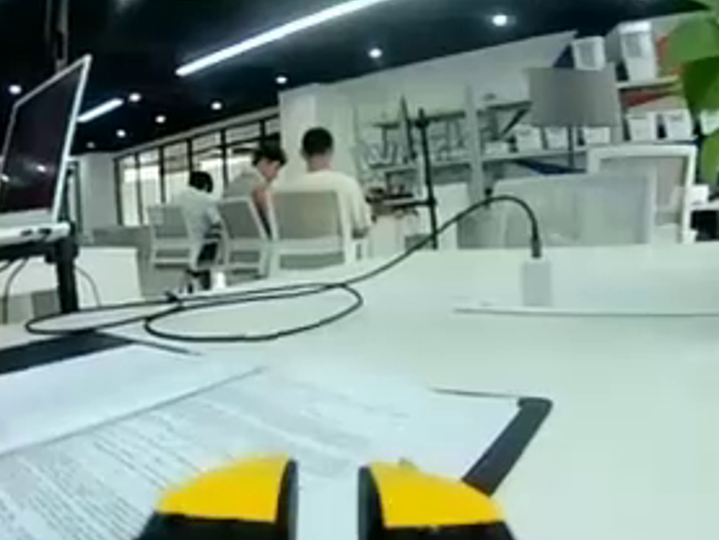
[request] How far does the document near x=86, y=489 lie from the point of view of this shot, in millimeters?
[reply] I'd say 203 mm.
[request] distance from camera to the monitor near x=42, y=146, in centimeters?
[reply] 71.8 cm or so.
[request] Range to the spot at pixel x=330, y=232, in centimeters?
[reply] Looks like 303.4 cm.
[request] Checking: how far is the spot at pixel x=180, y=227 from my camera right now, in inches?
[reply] I'd say 174.9 in.
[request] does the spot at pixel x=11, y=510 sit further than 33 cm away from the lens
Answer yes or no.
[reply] No.
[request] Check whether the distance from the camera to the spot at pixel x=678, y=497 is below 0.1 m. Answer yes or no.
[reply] No.
